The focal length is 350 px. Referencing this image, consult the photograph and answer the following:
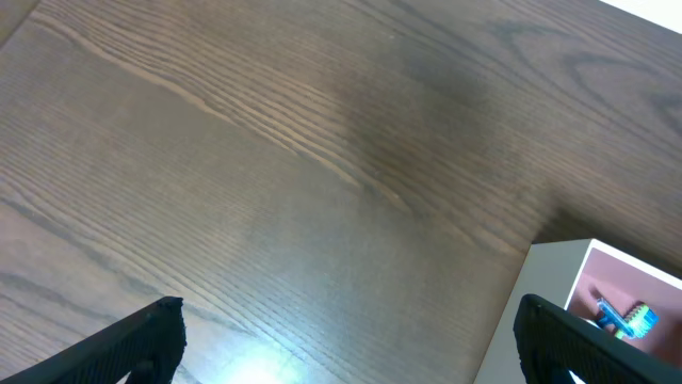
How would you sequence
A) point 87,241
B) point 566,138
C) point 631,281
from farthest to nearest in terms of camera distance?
point 566,138
point 87,241
point 631,281

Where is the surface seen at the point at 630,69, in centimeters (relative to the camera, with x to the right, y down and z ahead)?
(34.1, -14.6, 40.6)

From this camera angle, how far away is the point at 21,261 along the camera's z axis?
0.35 meters

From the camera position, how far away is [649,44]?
41.4 cm

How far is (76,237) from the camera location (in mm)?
358

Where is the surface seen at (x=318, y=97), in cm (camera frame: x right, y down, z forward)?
(-2.8, -10.8, 39.3)

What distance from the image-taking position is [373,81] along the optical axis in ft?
1.30

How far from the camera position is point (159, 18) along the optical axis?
41.2cm

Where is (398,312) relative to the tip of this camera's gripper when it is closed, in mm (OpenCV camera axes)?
(56, 86, 251)

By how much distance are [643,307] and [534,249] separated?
4.49 inches

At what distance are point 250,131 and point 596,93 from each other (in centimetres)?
40.1

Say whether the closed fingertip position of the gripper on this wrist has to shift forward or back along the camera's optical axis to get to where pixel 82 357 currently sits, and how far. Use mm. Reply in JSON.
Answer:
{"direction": "back", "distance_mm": 30}

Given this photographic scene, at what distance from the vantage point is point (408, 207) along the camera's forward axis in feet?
1.21

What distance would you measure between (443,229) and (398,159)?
0.09m

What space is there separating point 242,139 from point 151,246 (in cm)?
14.7

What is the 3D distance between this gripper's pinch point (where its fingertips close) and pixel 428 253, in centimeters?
28.0

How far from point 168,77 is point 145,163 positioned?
105 mm

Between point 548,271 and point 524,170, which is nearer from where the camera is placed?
point 548,271

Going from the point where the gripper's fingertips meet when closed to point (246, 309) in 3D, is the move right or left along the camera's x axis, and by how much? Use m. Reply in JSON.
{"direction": "left", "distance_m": 0.095}

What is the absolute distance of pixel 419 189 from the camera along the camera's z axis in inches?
14.66

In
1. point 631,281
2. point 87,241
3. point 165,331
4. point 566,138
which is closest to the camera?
point 165,331

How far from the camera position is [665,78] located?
0.41 m

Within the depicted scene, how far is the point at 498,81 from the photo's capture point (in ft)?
1.31

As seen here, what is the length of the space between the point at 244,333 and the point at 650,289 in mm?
376

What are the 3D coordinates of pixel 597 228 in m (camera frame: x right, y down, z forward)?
(0.272, 0.039, 0.366)

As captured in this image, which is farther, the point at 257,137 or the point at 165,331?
the point at 257,137

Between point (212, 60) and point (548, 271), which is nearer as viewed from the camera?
point (548, 271)
